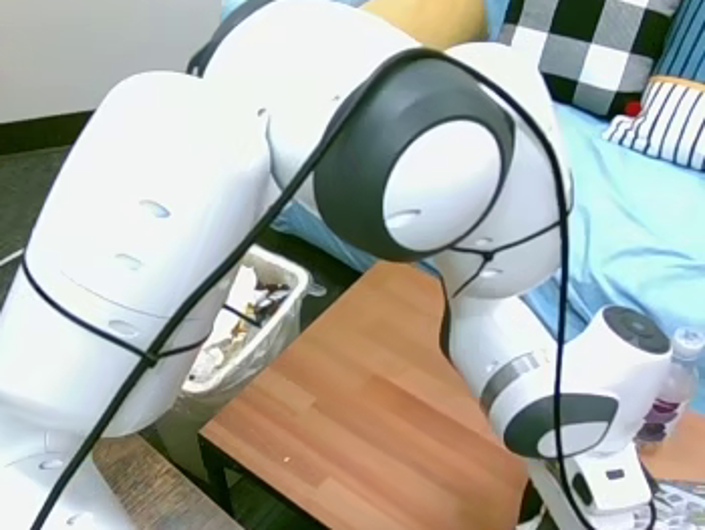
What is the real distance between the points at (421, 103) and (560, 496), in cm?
59.9
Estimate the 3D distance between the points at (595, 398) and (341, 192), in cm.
41.7
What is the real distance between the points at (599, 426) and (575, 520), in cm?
16.0
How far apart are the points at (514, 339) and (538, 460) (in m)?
0.215
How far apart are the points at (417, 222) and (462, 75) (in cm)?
7.3
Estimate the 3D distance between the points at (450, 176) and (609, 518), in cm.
52.6
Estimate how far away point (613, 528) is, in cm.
75.7
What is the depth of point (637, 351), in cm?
68.2
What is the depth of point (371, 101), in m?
0.351
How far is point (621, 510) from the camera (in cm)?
75.9
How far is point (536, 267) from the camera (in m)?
0.522
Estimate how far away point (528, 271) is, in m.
0.523
